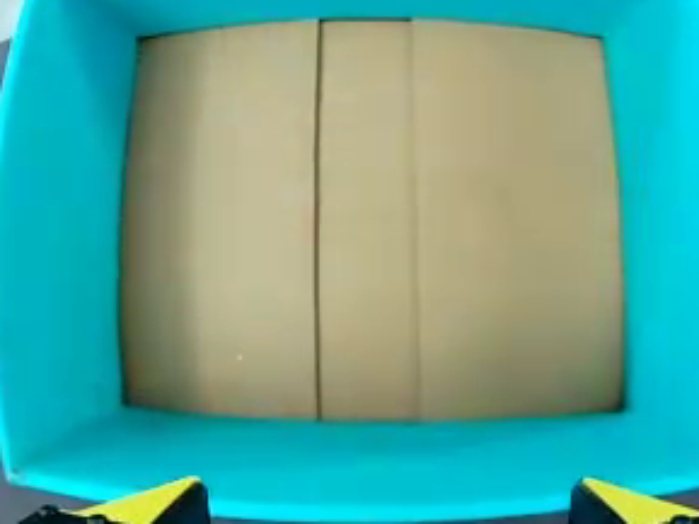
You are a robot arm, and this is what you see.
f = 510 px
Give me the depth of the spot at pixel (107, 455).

About 9.6 inches from the camera.

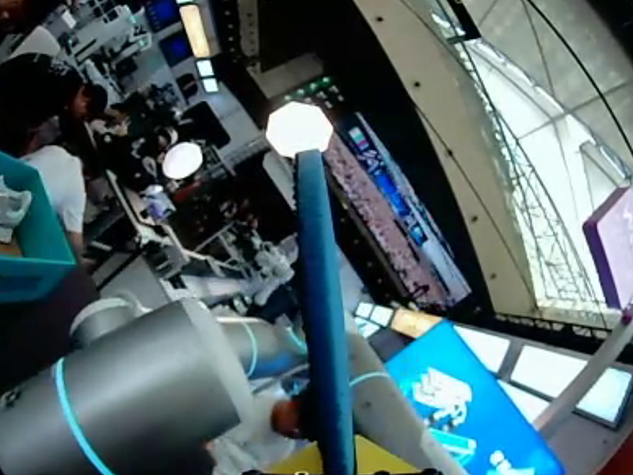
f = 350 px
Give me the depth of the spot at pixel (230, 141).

About 247.8 inches from the camera.

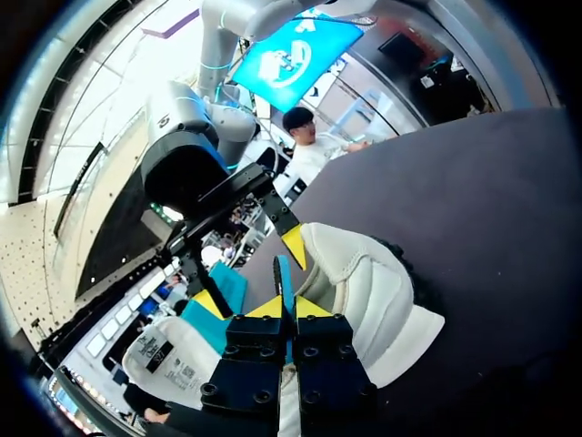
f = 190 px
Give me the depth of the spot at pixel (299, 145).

About 53.0 inches from the camera.

